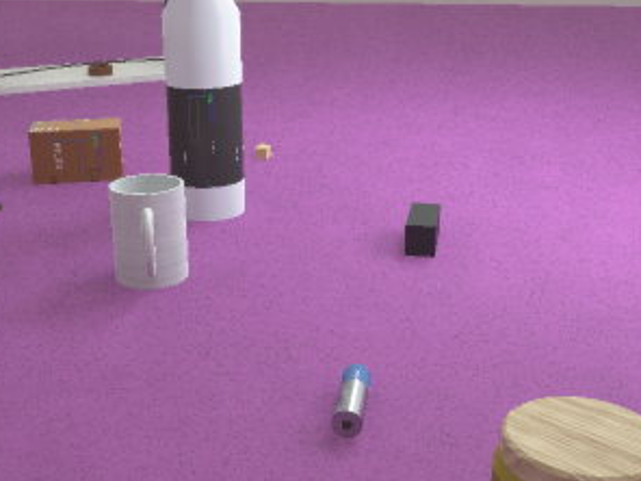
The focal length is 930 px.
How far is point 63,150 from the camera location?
3.997 ft

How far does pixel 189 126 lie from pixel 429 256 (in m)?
0.308

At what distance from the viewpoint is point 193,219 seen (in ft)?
3.541

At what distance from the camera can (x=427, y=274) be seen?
92.0cm

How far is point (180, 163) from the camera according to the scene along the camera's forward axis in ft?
3.489

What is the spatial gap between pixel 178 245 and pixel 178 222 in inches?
0.93

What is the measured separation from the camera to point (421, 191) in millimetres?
1189

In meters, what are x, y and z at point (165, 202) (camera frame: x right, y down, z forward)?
(-0.145, -0.036, 0.860)

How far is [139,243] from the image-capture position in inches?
34.06

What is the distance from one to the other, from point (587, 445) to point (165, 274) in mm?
522

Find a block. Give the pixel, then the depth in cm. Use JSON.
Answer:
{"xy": [423, 230], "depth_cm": 95.7}

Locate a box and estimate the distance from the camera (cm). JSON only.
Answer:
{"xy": [76, 150], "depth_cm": 122.2}

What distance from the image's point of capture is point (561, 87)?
6.132ft

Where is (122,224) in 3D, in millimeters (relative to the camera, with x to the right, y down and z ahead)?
(-187, -15, 865)

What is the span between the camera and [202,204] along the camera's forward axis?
1071 millimetres
